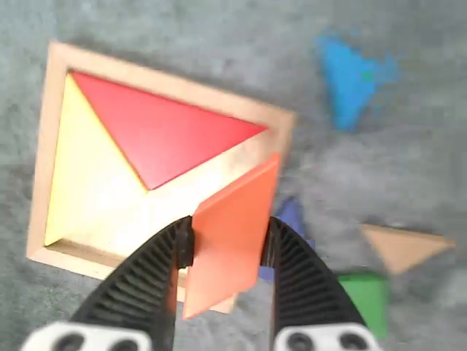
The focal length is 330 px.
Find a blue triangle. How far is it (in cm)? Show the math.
Pixel: (350, 81)
Opposite edges: (332, 116), (358, 52)
Span in pixels = sqrt((358 - 332)^2 + (116 - 52)^2) = 69 px
True span: about 3.1 cm
Depth = focal length * true span / span in pixels = 330 * 3.1 / 69 = 14.8 cm
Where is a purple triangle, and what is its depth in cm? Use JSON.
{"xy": [292, 216], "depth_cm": 17.9}
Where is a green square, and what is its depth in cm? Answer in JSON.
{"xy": [368, 296], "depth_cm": 18.6}
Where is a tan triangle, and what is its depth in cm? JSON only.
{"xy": [401, 244], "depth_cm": 17.8}
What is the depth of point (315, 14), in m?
0.157
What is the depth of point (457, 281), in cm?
18.8
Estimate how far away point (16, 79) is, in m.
0.175
